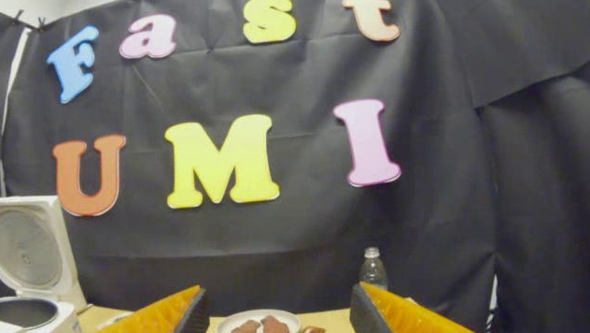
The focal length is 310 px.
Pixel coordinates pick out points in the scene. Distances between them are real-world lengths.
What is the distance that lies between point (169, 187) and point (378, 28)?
3.050 ft

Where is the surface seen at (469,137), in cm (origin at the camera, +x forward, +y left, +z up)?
(87.6, -57.7, 10.8)

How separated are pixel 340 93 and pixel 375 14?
1.311 feet

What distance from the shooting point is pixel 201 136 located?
2.977 ft

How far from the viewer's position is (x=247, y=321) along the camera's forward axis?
65.7 cm

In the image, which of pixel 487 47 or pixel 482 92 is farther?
pixel 482 92

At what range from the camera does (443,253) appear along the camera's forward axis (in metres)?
0.856

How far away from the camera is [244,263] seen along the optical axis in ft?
2.739

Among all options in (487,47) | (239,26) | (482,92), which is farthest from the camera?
(239,26)

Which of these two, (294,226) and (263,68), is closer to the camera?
(294,226)

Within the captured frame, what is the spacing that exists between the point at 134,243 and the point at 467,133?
1142 millimetres

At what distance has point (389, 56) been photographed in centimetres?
92.2

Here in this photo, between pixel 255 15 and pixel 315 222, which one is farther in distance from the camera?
pixel 255 15

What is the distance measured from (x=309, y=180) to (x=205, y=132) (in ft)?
1.185

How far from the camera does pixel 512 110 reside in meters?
0.720

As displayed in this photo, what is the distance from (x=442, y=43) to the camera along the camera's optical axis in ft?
3.025

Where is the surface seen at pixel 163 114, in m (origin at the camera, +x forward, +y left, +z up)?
(0.903, 0.423, 0.193)

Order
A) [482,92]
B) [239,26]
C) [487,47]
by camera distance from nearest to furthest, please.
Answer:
[487,47]
[482,92]
[239,26]

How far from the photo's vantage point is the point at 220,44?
940mm

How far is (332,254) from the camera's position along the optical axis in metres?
0.848

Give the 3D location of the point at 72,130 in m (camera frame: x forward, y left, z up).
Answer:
(0.845, 0.780, 0.150)

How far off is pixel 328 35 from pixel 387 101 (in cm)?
33.3

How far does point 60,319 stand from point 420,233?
3.165 feet
